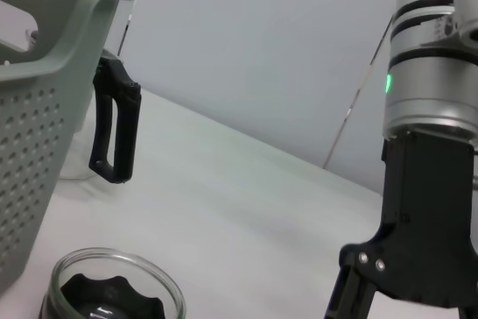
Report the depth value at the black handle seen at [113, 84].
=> Around 46.2 cm.
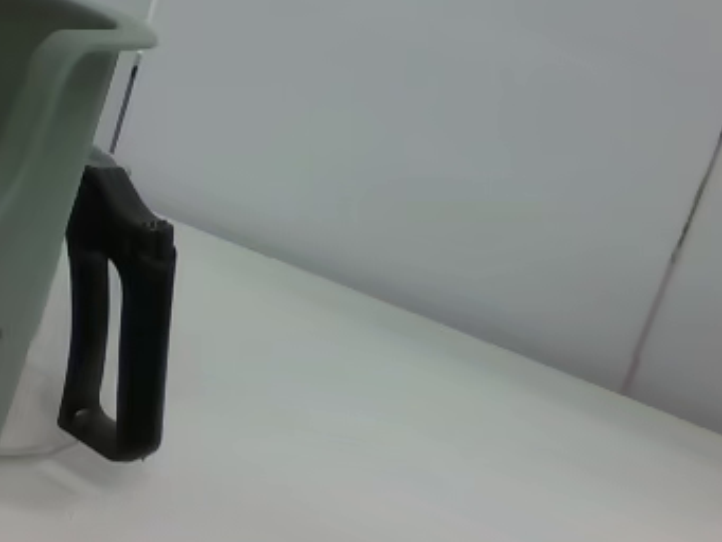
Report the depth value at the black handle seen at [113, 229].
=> Around 47.4 cm.
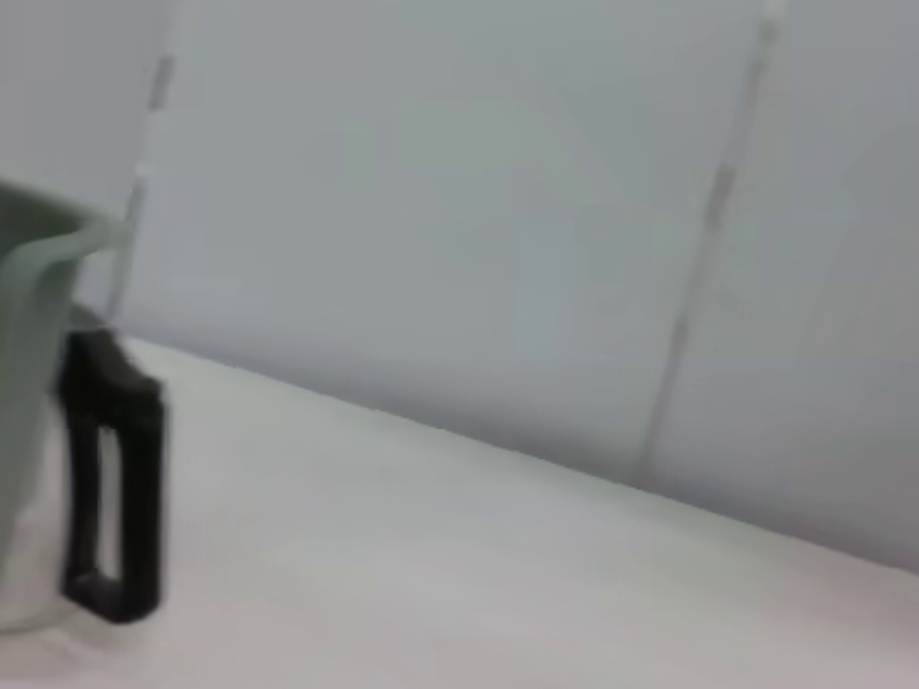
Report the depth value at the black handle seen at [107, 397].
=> Around 49.4 cm.
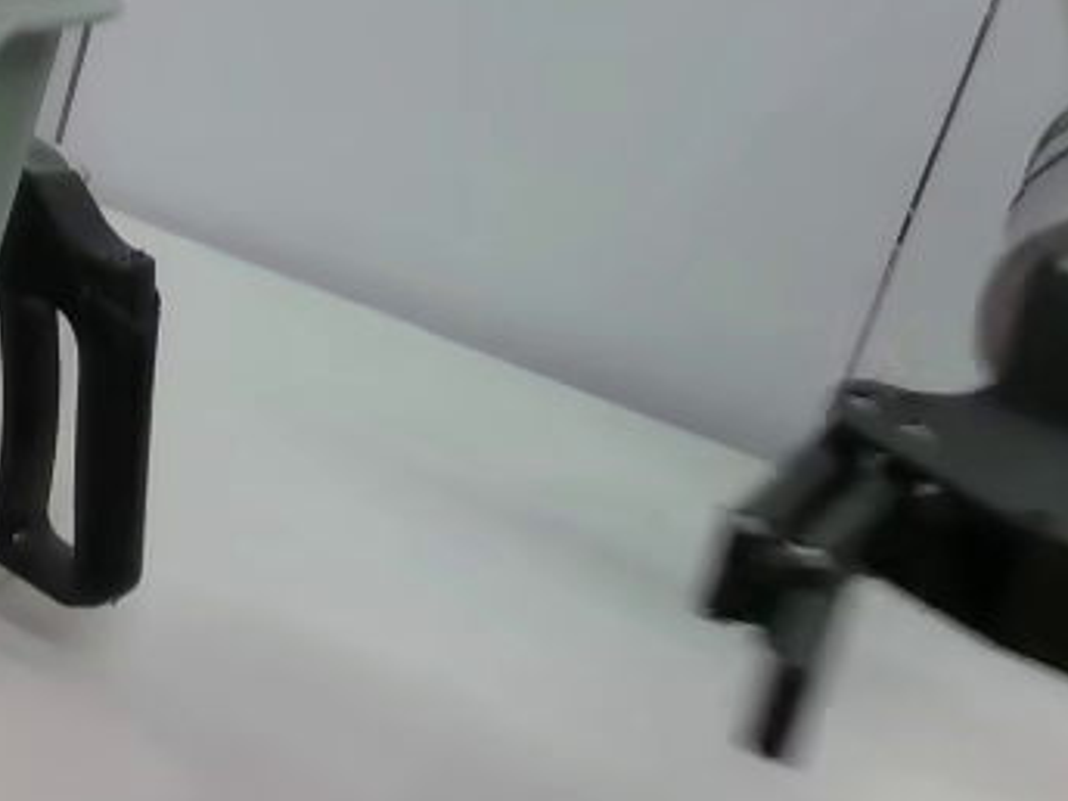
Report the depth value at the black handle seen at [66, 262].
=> Around 46.3 cm.
